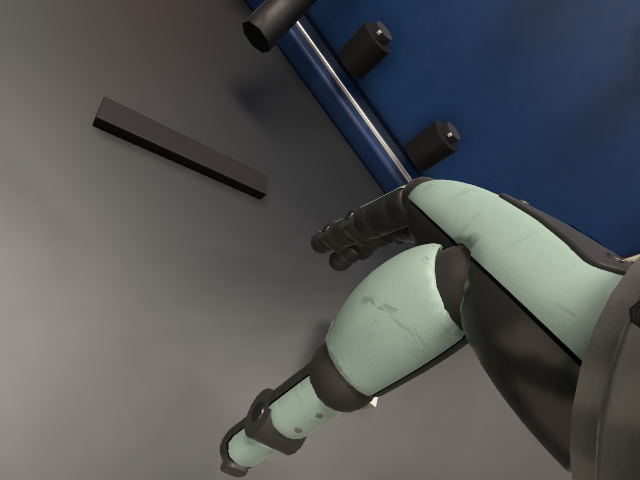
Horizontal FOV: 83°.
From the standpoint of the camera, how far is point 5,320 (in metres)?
0.285

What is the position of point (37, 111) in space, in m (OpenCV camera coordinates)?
(-0.289, -0.132, 0.370)

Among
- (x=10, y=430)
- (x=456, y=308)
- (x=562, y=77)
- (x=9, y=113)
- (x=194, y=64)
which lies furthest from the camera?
(x=562, y=77)

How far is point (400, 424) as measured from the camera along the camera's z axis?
0.525 metres

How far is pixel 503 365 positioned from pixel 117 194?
1.372 feet

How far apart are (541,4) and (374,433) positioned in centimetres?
70.3

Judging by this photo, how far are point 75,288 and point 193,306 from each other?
0.110 metres

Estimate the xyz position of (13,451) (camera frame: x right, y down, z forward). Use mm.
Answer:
(-220, 151, 259)

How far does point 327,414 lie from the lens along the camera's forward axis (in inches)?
3.71

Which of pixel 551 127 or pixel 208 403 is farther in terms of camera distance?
pixel 551 127

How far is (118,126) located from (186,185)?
96 millimetres

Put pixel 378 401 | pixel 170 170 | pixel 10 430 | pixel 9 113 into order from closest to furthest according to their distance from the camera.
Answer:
pixel 10 430
pixel 9 113
pixel 170 170
pixel 378 401

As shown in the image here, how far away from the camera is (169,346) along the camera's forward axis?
0.359 metres

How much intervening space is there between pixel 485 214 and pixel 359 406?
0.181 ft

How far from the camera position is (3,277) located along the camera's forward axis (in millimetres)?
296

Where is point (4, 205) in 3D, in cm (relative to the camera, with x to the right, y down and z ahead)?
(-27.7, -3.0, 31.7)

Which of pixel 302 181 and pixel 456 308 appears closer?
pixel 456 308

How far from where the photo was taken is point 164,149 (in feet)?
1.427

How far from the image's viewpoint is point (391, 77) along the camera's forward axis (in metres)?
0.734

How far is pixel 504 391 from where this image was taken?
0.062m

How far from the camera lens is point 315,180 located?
638 mm

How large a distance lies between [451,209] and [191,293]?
0.360m

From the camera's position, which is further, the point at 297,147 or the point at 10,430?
the point at 297,147
